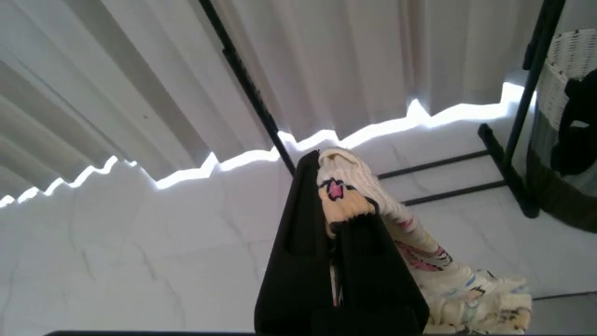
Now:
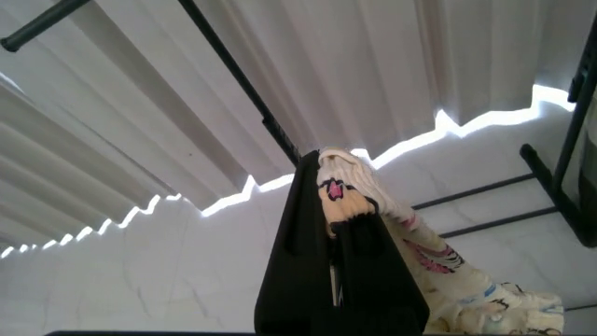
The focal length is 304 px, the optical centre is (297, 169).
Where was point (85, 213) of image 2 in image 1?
[32, 170]
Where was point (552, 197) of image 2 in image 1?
[502, 172]
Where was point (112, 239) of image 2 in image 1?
[59, 201]
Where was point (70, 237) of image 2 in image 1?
[10, 199]
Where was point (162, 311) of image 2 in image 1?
[108, 273]
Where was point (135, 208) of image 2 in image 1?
[90, 168]
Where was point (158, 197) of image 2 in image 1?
[115, 158]
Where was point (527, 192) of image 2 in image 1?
[480, 167]
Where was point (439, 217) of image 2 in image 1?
[398, 188]
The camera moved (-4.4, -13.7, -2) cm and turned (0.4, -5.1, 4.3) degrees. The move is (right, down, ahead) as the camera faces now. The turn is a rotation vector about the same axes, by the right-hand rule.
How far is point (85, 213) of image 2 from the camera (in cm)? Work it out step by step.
Match in image 1: (32, 170)
Lens distortion: small
Without the rotation = (32, 170) rotated by (-0.4, 5.1, -4.3) degrees = (77, 190)
Parallax in y = 190 - 213 = -23 px
Pixels from centre = 190 - 169 = 21 px
Depth = (focal length × move down - pixels from centre × move ahead) / parallax = (304 × (-13.7) - 21 × (-2)) / (-23) = (-4164.8 - (-42)) / (-23) = -4122.8 / (-23) = 179.3 cm
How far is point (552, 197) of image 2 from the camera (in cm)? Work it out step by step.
Match in image 1: (502, 172)
Lens distortion: small
Without the rotation = (502, 172) rotated by (-0.4, 5.1, -4.3) degrees = (544, 157)
Parallax in y = 157 - 197 = -40 px
Pixels from centre = 157 - 169 = -12 px
Depth = (focal length × move down - pixels from centre × move ahead) / parallax = (304 × (-13.7) - (-12) × (-2)) / (-40) = (-4164.8 - 24) / (-40) = -4188.8 / (-40) = 104.7 cm
